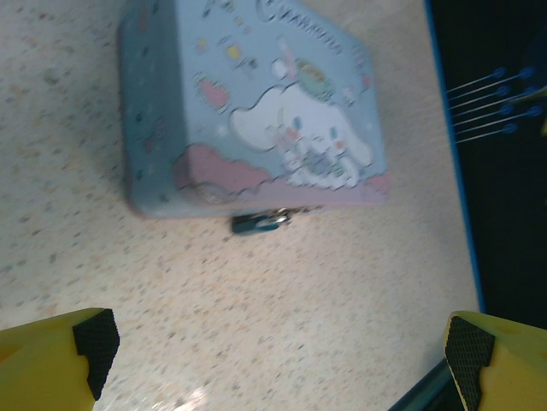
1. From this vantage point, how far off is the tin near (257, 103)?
0.168 metres
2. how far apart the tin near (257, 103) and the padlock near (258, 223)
0.081 metres
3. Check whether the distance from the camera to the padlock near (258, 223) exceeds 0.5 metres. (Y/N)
N
